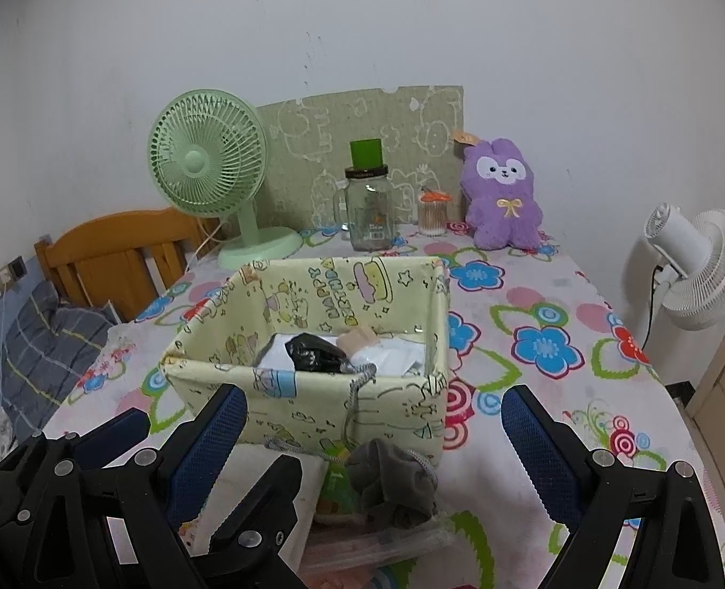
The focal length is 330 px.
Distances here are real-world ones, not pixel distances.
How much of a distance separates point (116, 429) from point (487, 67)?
2.348 feet

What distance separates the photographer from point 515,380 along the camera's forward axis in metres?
0.273

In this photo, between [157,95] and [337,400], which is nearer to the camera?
[337,400]

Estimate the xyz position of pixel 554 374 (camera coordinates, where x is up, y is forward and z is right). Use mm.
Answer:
(-77, 270, 183)

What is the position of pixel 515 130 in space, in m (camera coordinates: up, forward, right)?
(0.326, 0.541, 0.301)

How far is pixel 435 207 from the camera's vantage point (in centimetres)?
56.3

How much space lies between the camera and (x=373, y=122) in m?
0.579

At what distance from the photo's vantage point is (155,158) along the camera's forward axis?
436 millimetres

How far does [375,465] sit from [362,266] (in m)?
0.183

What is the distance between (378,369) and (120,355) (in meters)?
0.366

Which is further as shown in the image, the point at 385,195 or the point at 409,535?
the point at 385,195

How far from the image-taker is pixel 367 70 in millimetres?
523

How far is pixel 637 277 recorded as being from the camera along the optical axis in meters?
0.640

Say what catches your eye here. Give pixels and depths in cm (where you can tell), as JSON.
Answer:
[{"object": "white fan", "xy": [696, 272]}, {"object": "grey drawstring pouch", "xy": [391, 480], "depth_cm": 15.2}, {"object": "black pouch", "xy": [315, 352], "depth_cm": 27.5}, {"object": "pale yellow cartoon-print fabric bin", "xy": [290, 395], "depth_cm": 18.4}]

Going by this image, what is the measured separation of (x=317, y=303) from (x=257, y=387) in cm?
15.0

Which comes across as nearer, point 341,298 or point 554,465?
point 554,465

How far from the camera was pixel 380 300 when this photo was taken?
1.017ft

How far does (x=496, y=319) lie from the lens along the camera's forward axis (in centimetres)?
35.6
